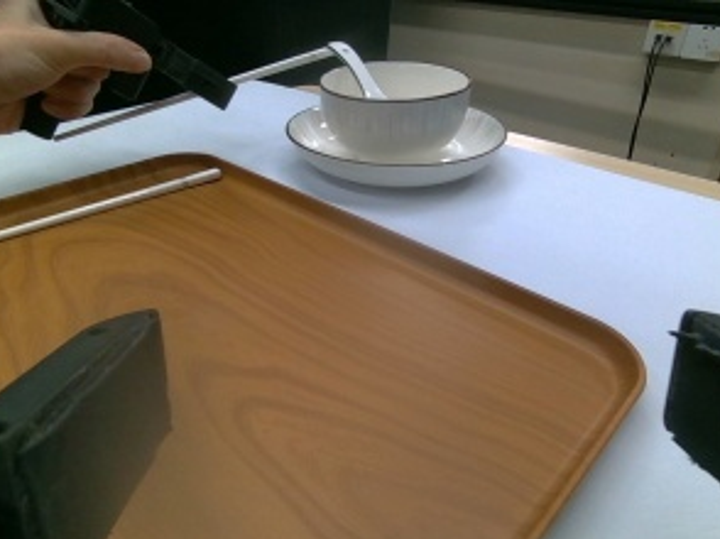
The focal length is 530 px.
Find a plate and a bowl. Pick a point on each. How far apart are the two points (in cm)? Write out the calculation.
Plate: at (432, 167), depth ≈ 37.3 cm
Bowl: at (402, 126), depth ≈ 37.2 cm
Offset across the image ≈ 3.6 cm
Depth offset = 37.3 - 37.2 = 0.1 cm
Total distance = sqrt(offset across the image^2 + depth offset^2) = sqrt(3.6^2 + 0.1^2) = 3.6 cm
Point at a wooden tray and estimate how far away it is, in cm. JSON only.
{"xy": [402, 398], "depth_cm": 22.5}
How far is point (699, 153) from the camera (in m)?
1.330
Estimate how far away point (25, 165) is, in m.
0.440
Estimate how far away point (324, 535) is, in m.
0.174
